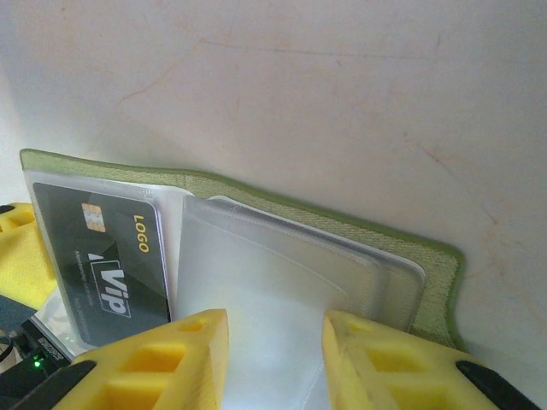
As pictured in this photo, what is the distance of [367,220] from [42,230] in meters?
0.130

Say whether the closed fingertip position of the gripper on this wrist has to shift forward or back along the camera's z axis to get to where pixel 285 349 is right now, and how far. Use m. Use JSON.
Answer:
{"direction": "forward", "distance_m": 0.020}

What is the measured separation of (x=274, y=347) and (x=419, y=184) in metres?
0.076

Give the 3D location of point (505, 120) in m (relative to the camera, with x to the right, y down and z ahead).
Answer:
(0.043, -0.016, 0.061)

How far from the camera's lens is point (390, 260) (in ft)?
0.275

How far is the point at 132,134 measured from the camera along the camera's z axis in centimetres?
13.3

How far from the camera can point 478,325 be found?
0.077 metres

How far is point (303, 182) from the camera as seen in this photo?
9.2 cm

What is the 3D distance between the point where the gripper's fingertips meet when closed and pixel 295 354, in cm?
2.5

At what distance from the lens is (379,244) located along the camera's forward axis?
84 mm

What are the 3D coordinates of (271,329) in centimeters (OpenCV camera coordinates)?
(0.0, 4.2, 11.4)

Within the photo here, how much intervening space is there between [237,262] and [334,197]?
0.042m

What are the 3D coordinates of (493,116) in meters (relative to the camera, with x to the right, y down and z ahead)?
(0.041, -0.016, 0.062)

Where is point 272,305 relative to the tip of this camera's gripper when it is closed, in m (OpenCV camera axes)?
(-0.001, -0.001, 0.016)

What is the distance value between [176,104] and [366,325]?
89 mm

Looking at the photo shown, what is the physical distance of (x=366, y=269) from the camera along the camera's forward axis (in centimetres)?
8.6

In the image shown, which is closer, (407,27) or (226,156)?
(407,27)

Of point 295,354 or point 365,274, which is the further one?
point 295,354

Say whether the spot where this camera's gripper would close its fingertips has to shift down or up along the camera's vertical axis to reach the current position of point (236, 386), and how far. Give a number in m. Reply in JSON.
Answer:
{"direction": "down", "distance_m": 0.040}

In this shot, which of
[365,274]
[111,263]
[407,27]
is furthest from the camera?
[111,263]

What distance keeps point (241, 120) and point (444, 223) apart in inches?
2.36

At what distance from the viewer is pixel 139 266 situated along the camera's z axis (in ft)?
0.420

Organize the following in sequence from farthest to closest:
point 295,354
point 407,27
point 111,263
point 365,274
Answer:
point 111,263, point 295,354, point 365,274, point 407,27

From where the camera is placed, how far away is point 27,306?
170mm

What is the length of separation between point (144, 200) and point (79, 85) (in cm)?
7.0

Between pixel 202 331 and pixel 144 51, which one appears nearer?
pixel 202 331

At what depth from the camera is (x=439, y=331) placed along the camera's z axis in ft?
0.270
